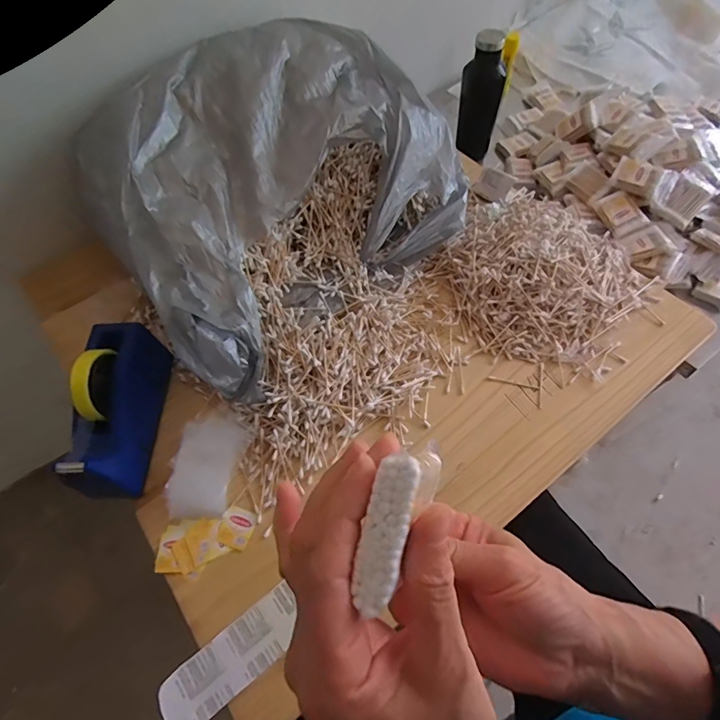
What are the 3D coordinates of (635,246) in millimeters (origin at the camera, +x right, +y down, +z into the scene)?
(428, -177, 711)

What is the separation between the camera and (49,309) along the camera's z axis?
2.235ft

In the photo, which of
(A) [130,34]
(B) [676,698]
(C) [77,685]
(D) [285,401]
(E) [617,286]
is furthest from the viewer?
(A) [130,34]

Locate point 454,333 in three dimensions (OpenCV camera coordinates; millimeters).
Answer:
(135, -38, 652)

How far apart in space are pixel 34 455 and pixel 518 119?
4.396ft

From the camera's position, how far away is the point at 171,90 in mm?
602

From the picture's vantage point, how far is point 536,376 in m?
0.61

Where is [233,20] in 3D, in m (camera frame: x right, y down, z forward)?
(-0.404, -1.089, 1.467)

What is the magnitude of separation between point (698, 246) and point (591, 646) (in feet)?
2.28

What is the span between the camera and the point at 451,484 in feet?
1.82

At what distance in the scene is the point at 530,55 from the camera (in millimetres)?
985

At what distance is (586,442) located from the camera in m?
0.57

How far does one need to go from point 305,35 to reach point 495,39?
1.037 ft

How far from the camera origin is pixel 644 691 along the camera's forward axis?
228mm

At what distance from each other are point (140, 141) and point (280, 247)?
21.2 cm

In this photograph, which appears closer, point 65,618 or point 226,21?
point 65,618

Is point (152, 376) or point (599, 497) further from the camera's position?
point (599, 497)

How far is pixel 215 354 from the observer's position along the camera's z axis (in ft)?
1.95

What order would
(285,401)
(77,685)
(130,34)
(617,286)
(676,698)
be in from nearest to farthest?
(676,698), (285,401), (617,286), (77,685), (130,34)

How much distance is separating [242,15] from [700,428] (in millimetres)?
1747

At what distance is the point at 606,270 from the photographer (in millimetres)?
666

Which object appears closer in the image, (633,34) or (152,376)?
(152,376)

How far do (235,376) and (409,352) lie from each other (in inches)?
9.32
